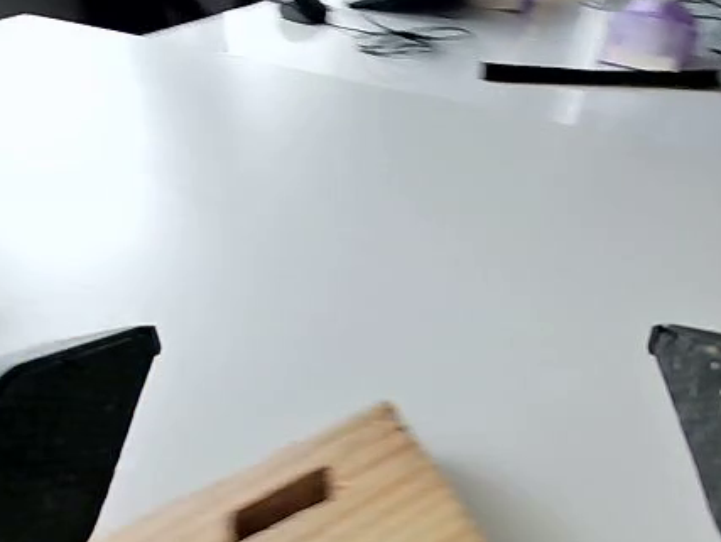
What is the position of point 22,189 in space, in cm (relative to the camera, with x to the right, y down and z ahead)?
(-23.5, -5.5, 39.9)

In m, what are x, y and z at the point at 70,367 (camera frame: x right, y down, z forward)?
(-0.042, 0.014, 0.080)

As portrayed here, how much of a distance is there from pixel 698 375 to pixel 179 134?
46.2cm

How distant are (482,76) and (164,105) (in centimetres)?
32.7

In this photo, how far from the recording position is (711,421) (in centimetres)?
7.2

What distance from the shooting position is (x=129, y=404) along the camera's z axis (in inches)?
3.69

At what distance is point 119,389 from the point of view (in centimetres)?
9.1

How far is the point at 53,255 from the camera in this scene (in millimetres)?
335

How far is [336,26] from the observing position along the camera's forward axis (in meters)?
0.721

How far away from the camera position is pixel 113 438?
0.292ft

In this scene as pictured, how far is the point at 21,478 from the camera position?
69 millimetres

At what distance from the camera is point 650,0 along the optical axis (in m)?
0.592

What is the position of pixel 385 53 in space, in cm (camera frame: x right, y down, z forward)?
(3.3, -26.0, 64.0)

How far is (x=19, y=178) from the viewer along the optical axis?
0.412 meters
